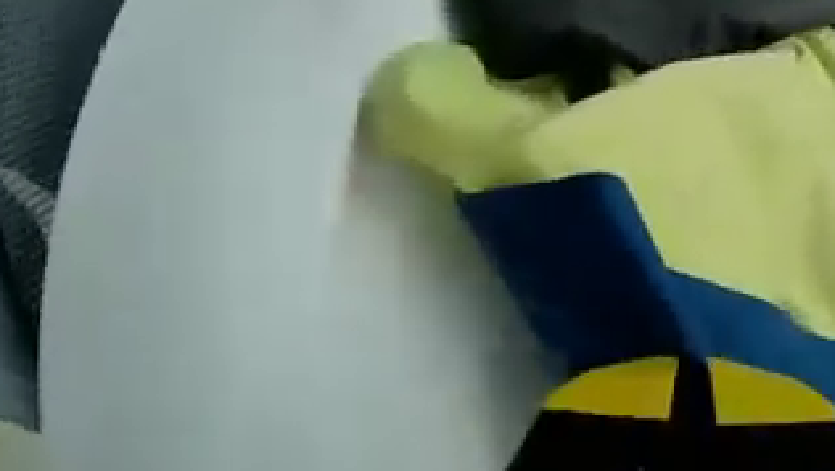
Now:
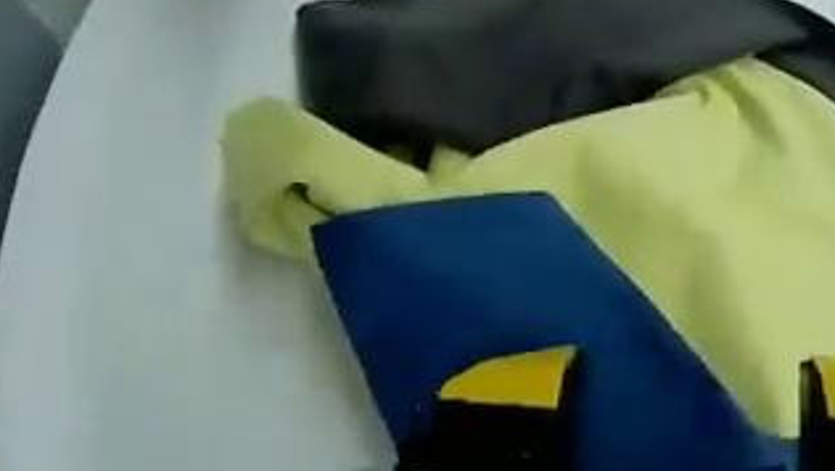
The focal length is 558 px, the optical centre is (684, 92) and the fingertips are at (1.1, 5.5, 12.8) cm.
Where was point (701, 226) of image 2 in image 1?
[809, 158]
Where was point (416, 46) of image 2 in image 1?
out of view
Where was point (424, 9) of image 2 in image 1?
out of view
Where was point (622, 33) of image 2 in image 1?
out of view
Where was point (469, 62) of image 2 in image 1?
out of view
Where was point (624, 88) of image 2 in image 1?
[742, 38]
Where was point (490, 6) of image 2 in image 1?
out of view
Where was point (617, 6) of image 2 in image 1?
out of view
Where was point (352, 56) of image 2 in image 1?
out of view
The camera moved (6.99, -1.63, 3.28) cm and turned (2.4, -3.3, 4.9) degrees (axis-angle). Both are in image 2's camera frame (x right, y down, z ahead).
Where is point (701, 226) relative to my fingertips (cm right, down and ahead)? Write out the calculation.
Match in image 1: (809, 158)
Lens distortion: small
With the camera's turn undone = (809, 158) rotated by (-2.4, 3.3, -4.9) degrees = (850, 170)
Parallax in x = 850 - 701 = 149 px
Pixels from centre = 850 - 684 = 166 px
Depth = (focal length * move right - pixels from centre * move ahead) / parallax = (558 * 6.99 - 166 * 3.28) / 149 = (3900.42 - 544.48) / 149 = 3355.94 / 149 = 22.5 cm
Right of the camera = (x - centre x) * depth / focal length = (701 - 684) * 22.5 / 558 = 0.7 cm
Down from the camera = (y - centre y) * depth / focal length = (226 - 92) * 22.5 / 558 = 5.4 cm
Offset = (right, down, depth) - fingertips = (0.7, 5.4, 22.5) - (1.1, 5.5, 12.8) = (-0.4, -0.1, 9.7) cm
Would closing now pinch that exact spot? no
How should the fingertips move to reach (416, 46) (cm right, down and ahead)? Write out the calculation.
Match in image 1: out of view, so can't triangulate
Depth ≈ 18.9 cm
Right of the camera ≈ -10.0 cm
Down from the camera ≈ -1.7 cm
Offset = (right, down, depth) - fingertips = (-10.0, -1.7, 18.9) - (1.1, 5.5, 12.8) = (-11.1, -7.2, 6.1) cm
Would closing now pinch that exact spot? no
